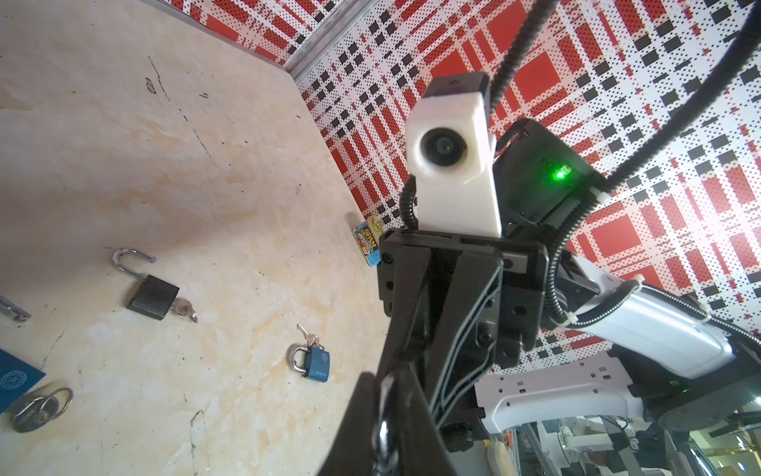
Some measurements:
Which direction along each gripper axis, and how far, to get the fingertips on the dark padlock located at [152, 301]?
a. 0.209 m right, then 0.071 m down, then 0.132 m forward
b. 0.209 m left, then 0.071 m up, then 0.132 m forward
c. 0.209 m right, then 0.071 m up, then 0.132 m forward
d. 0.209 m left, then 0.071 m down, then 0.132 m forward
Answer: d
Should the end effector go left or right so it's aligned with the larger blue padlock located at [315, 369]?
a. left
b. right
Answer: a
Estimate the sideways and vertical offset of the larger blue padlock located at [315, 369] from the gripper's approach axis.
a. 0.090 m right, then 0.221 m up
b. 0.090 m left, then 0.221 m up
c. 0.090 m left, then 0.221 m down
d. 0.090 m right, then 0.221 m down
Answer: c
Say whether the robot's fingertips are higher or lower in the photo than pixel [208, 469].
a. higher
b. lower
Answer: a
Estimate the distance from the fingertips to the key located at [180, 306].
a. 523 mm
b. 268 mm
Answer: b
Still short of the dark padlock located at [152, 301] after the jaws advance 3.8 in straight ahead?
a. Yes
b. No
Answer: a
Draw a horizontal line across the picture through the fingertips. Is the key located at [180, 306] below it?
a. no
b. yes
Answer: a
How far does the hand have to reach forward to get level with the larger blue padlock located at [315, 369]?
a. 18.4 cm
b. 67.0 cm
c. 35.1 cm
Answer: a
